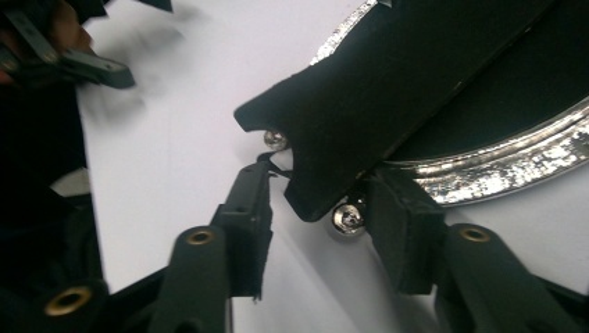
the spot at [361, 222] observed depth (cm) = 10
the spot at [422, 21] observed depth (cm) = 14
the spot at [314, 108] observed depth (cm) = 13
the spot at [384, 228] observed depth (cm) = 8
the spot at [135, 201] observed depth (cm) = 17
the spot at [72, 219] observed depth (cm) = 30
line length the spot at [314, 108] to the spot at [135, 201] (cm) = 12
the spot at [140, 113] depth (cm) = 22
